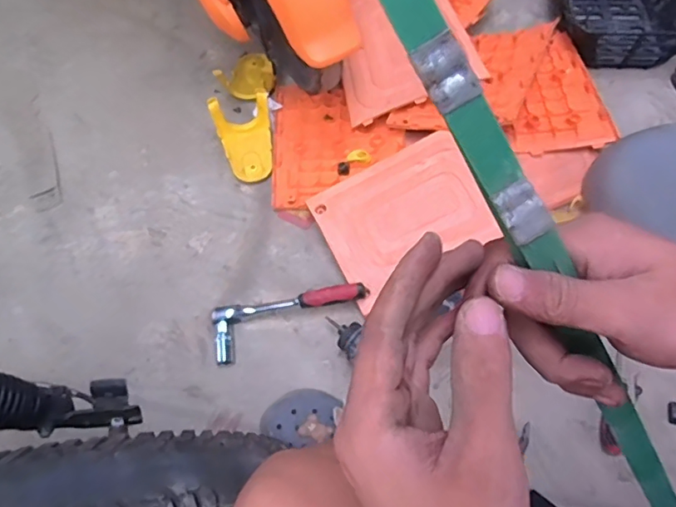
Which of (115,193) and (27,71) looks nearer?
(115,193)

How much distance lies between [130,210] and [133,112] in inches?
10.14

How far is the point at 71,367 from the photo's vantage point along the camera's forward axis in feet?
2.679

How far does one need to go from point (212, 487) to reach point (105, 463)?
85 millimetres

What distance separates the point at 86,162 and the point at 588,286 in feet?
3.406

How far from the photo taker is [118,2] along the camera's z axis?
4.277ft

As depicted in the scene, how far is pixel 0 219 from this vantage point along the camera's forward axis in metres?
0.980

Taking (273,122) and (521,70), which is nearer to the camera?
(521,70)

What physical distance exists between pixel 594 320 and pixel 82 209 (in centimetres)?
96.8

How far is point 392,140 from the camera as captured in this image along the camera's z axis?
3.212 feet

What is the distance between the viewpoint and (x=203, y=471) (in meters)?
0.426

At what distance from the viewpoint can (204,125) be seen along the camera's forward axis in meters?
1.066

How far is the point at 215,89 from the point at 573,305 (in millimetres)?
1042

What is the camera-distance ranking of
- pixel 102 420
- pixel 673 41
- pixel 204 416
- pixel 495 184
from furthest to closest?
1. pixel 673 41
2. pixel 204 416
3. pixel 102 420
4. pixel 495 184

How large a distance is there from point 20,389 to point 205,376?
0.323m

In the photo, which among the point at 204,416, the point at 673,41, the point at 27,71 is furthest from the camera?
the point at 27,71

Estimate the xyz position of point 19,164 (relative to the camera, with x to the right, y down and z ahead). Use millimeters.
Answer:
(-623, -173, 1055)

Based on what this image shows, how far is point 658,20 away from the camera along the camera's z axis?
1.127 m

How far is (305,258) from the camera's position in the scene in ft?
2.987

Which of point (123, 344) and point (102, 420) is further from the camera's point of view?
point (123, 344)

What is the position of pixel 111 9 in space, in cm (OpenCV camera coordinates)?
(-54.4, -58.8, 129.5)

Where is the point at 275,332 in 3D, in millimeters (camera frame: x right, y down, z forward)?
(-98, 125, 843)

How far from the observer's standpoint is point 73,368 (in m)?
0.816
